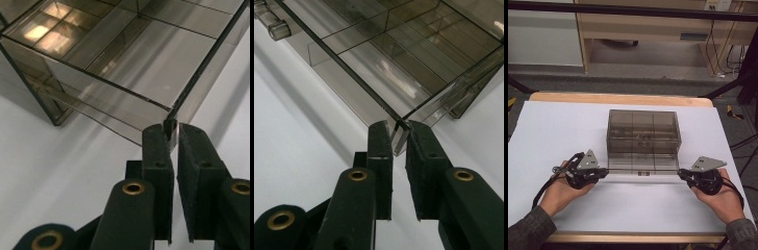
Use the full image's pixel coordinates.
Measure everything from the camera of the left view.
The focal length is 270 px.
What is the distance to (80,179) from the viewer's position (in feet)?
0.517

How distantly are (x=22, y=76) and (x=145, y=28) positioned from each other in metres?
0.123

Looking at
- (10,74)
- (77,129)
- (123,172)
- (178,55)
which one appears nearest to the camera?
(10,74)

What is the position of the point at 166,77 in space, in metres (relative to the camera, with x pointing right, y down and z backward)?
(0.030, -0.034, -0.190)

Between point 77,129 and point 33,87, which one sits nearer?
point 33,87

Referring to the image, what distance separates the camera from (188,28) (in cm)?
21.2

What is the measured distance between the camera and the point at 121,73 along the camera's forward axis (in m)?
0.198

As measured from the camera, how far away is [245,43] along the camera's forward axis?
198mm

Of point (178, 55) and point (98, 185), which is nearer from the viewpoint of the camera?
point (98, 185)

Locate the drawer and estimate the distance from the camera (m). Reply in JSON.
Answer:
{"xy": [129, 64], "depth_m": 0.201}

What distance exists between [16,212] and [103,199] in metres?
0.050

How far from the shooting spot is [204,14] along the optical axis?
21.8 centimetres

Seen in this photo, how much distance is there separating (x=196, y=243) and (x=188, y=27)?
16.1 cm

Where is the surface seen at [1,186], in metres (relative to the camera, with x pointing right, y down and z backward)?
(-0.073, 0.037, -0.162)

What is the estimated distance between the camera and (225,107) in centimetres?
17.0

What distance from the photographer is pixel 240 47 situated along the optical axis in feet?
0.643

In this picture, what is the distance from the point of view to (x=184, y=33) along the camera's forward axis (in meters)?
0.210

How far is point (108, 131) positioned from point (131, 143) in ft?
0.059
